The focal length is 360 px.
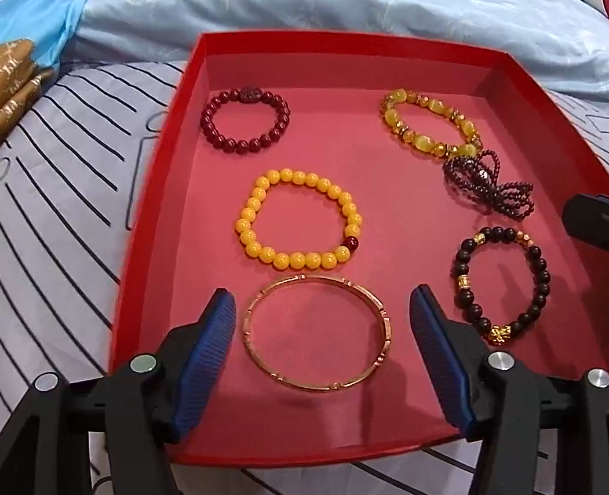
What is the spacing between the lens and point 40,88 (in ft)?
0.873

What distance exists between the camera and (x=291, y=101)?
0.774ft

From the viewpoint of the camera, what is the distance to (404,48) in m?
0.221

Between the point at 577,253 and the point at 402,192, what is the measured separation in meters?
0.122

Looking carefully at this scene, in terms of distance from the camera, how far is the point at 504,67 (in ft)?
0.737

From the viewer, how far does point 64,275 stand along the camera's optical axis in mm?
157

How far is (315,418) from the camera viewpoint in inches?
5.17

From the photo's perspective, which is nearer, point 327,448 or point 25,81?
point 327,448

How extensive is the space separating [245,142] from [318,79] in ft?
0.275

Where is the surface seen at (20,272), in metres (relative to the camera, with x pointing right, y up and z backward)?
(-0.160, -0.020, -0.154)

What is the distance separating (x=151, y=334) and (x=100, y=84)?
23.9 centimetres

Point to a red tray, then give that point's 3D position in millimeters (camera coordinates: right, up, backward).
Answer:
(349, 39), at (31, 143, -215)

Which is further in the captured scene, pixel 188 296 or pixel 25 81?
pixel 25 81

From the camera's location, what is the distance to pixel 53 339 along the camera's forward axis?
0.456ft

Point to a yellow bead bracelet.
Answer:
[256,193]

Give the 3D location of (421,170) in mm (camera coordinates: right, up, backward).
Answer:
(72, 47, -208)

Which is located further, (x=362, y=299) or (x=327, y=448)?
(x=362, y=299)

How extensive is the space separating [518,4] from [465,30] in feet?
0.678

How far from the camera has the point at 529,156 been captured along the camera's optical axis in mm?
215

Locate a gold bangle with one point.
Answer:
(380,341)
